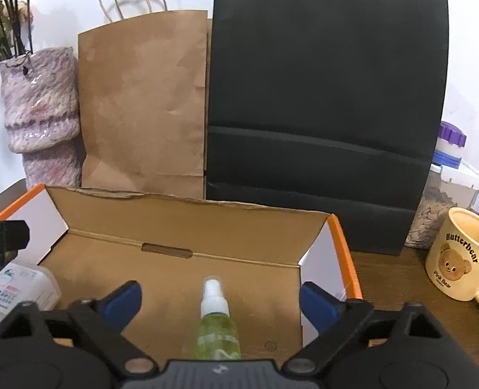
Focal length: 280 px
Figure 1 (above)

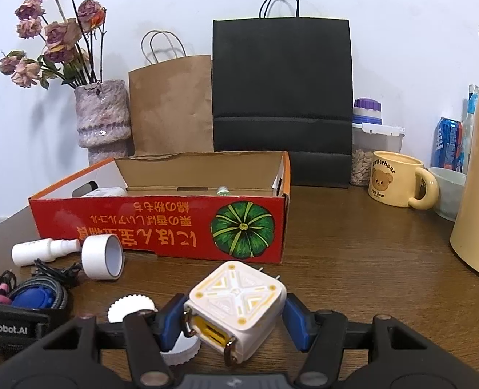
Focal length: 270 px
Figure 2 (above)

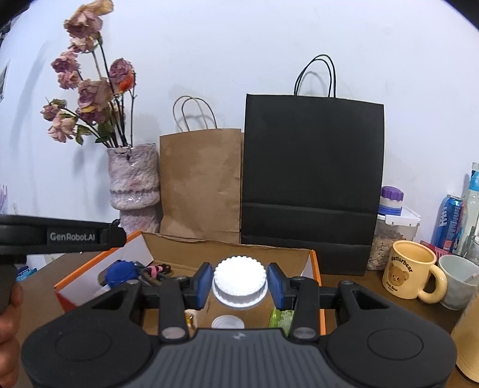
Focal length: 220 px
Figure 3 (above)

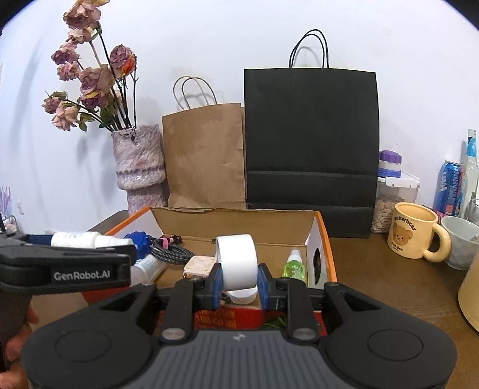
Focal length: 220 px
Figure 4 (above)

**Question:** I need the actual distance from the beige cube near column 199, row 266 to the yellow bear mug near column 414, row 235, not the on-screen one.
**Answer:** roughly 36.0 centimetres

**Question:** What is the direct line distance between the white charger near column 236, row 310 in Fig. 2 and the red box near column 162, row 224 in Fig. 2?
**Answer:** roughly 16.7 centimetres

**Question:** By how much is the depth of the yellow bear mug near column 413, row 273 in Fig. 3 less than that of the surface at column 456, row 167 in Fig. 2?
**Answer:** 19.9 centimetres

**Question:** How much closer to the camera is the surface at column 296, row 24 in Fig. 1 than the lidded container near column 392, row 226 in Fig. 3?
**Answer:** 12.5 centimetres

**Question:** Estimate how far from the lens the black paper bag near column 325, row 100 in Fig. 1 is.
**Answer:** roughly 25.6 centimetres

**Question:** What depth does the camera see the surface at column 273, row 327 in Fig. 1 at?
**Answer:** roughly 21.3 centimetres

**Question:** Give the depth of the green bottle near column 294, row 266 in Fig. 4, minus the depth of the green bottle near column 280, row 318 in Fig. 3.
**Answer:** 4.0 centimetres

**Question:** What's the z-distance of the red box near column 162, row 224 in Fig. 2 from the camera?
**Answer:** roughly 25.9 centimetres

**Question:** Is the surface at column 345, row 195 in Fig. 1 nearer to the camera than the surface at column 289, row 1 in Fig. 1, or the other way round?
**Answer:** the surface at column 289, row 1 in Fig. 1

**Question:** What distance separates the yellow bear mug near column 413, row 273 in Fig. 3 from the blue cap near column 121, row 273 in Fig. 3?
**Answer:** roughly 45.9 centimetres

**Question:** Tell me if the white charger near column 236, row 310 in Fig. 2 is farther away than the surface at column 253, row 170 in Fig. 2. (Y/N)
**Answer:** N

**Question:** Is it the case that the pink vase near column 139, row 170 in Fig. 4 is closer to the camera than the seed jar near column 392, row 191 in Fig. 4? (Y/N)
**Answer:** N

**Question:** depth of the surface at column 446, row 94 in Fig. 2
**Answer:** roughly 48.3 centimetres

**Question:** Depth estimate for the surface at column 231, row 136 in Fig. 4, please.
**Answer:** roughly 45.4 centimetres

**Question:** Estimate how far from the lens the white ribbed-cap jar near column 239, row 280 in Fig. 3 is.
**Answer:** roughly 13.4 centimetres

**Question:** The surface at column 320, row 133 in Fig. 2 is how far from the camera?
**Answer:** roughly 46.9 centimetres

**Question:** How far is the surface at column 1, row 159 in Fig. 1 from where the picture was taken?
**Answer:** roughly 48.2 centimetres

